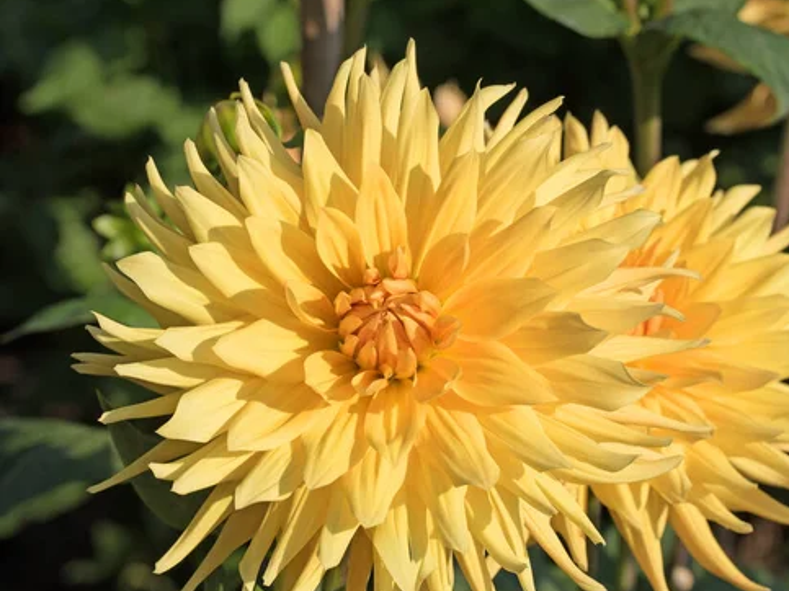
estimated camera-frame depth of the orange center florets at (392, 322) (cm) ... 47.1
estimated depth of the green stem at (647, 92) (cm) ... 59.0
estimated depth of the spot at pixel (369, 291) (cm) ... 47.5
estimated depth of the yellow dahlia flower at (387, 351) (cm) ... 47.0
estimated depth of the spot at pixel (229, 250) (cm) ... 46.3
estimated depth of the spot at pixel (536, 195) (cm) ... 46.8
